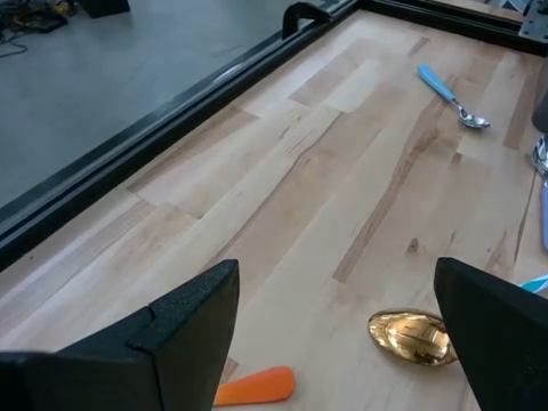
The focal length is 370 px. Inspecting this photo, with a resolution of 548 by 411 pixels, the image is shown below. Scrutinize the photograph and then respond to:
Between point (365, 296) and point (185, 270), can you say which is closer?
point (365, 296)

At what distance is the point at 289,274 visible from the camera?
1.015 feet

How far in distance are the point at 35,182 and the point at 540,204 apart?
1.952m

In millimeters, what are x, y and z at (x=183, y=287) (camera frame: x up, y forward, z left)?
(-19, 88, 21)

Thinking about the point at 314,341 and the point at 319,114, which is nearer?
the point at 314,341

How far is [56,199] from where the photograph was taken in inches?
14.02

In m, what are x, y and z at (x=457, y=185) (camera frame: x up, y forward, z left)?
(0.021, 0.374, -0.193)

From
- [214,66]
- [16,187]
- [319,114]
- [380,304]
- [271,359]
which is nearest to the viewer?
[271,359]

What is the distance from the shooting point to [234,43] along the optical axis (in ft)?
8.619

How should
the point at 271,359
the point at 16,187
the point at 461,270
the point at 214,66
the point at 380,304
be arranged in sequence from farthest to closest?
the point at 214,66 → the point at 16,187 → the point at 380,304 → the point at 271,359 → the point at 461,270

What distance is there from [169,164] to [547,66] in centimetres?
50.6

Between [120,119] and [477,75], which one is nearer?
[477,75]

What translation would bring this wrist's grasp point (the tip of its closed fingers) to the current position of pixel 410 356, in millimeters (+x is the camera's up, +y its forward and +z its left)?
(-87, 144, -77)

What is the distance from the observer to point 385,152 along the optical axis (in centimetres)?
41.2

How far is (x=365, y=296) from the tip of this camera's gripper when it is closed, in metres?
0.200

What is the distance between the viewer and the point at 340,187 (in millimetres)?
375

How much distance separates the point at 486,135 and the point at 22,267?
19.68 inches

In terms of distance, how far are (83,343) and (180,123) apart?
1.277 ft

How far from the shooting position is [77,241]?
1.112 feet

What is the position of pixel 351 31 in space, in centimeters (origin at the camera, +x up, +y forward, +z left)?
(29.5, 61.9, -13.1)

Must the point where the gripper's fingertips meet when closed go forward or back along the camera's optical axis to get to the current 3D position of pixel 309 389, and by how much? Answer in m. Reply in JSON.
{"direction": "forward", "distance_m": 0.140}

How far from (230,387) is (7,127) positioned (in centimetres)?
231.2

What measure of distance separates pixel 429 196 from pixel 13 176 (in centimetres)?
197.4

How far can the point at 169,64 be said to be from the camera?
8.020ft

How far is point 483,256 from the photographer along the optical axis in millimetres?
314

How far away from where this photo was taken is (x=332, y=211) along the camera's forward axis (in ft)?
1.161

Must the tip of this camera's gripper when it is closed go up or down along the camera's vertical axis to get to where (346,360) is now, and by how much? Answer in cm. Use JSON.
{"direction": "down", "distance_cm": 9.1}
